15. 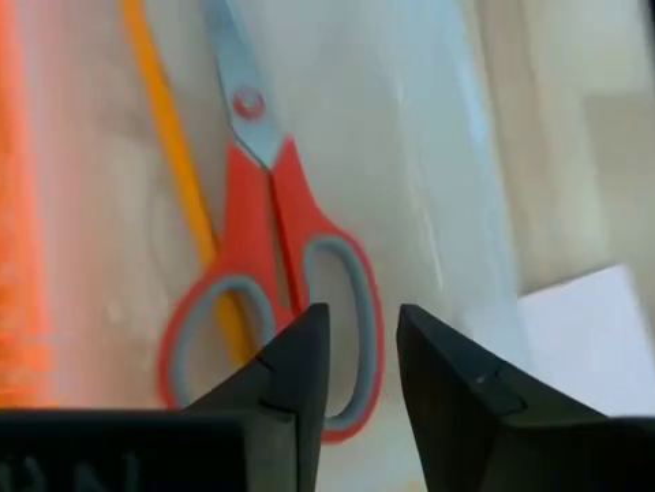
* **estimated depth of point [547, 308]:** 17.4 centimeters
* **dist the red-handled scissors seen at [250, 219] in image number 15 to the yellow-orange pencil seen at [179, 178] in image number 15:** 3.2 centimeters
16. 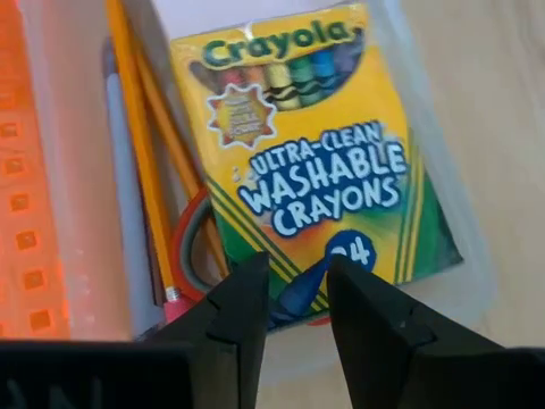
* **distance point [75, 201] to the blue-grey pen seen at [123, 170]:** 2.6 centimeters
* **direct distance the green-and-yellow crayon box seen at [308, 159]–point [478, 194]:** 8.2 centimeters
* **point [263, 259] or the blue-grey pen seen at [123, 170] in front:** Point [263, 259]
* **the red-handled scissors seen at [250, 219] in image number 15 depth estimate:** 14.7 centimeters
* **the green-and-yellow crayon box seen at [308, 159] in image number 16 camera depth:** 11.4 centimeters
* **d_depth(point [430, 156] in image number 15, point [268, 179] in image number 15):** 2.6 centimeters
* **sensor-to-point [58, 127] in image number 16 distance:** 16.1 centimeters
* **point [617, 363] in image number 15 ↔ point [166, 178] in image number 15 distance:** 18.9 centimeters
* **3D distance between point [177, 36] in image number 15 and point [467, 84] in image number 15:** 11.8 centimeters
